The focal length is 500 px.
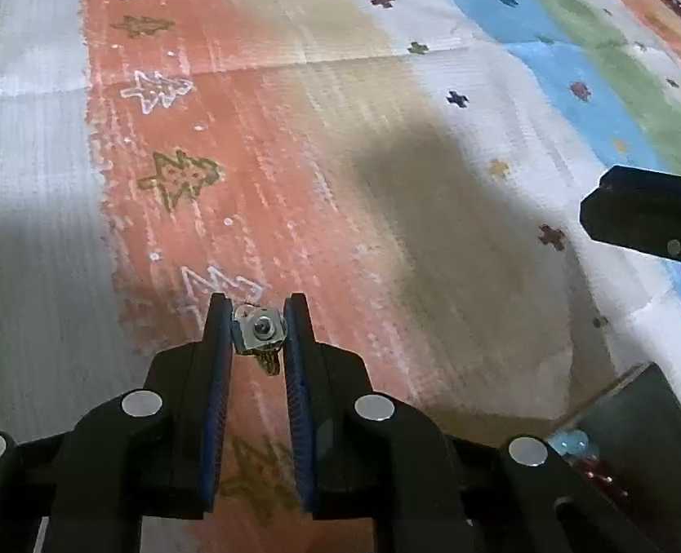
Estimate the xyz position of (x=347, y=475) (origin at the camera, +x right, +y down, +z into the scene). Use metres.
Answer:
(0.002, 0.031, 0.075)

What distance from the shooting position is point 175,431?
7.8cm

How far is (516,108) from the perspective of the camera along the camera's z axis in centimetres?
33.2

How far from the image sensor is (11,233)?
0.656 ft

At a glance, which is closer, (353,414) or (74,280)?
(353,414)

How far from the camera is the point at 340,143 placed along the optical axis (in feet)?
0.912

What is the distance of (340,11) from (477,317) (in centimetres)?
25.0

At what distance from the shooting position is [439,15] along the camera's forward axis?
0.371 metres

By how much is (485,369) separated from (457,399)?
0.022m

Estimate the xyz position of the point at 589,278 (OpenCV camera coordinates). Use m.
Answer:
(0.147, 0.006, 0.271)

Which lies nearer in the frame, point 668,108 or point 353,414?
point 353,414

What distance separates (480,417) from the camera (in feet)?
0.721

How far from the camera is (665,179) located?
6.11 inches

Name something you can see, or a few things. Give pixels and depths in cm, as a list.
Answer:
- small square stud earring (258,331): 12.1 cm

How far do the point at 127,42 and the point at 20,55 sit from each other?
73 millimetres

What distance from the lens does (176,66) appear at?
10.93 inches

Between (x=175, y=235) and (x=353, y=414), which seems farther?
(x=175, y=235)

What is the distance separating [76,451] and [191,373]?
0.097 ft
